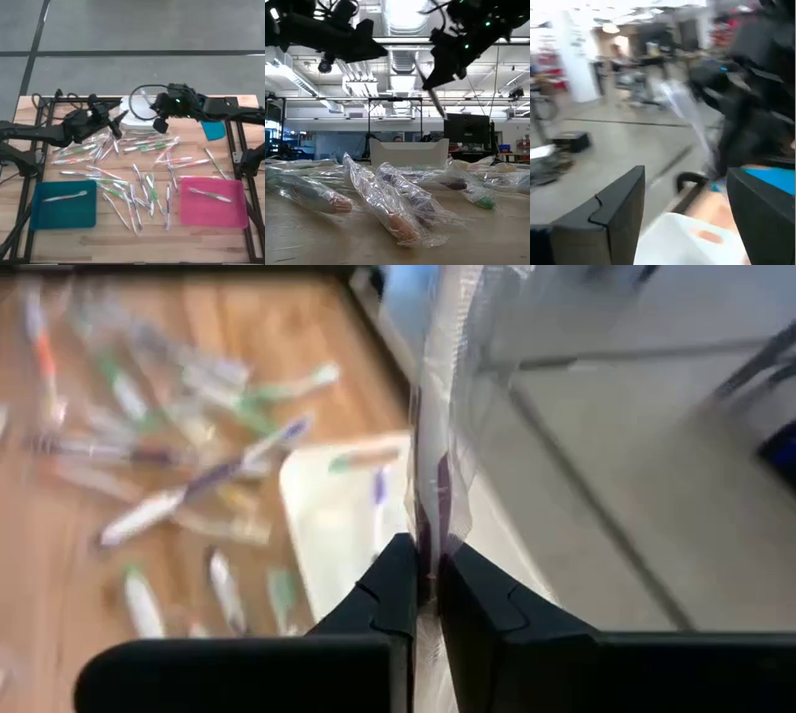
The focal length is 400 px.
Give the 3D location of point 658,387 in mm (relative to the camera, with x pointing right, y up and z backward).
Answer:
(1414, 523, -2152)

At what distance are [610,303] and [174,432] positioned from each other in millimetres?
2954

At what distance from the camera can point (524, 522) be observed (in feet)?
4.712

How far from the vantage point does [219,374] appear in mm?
375

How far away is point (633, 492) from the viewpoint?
1.653m

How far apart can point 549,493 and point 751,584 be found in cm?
82.0

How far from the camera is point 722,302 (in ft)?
9.557

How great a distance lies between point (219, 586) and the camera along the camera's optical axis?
0.921ft

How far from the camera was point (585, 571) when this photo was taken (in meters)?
1.375

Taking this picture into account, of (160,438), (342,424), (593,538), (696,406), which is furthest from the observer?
(696,406)

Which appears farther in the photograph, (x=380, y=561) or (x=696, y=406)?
(x=696, y=406)

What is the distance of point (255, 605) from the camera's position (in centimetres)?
27.9

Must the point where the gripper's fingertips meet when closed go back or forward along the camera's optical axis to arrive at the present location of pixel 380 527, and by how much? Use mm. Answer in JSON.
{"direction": "forward", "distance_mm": 205}

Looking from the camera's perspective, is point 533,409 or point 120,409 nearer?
point 120,409

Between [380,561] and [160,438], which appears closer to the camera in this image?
[380,561]

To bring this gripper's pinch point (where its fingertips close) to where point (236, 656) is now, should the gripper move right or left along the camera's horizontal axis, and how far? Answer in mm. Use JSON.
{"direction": "left", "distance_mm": 24}

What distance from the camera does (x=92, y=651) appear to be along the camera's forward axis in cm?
24.5

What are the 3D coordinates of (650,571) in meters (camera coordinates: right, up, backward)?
(0.911, -0.308, -1.435)

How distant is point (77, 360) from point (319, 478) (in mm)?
267

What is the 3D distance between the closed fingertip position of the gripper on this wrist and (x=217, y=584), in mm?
224

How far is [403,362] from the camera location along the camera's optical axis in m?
0.455

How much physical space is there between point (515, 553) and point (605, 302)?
2.908 m

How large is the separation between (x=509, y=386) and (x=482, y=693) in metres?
1.929

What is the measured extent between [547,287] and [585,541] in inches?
70.64

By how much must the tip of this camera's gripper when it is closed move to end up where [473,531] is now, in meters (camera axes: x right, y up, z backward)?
(0.048, -0.015, -0.187)

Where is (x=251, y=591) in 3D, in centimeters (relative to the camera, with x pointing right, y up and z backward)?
(-10.0, -7.5, -28.4)

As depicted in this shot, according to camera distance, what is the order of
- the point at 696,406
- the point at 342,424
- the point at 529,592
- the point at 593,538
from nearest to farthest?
the point at 529,592 < the point at 342,424 < the point at 593,538 < the point at 696,406
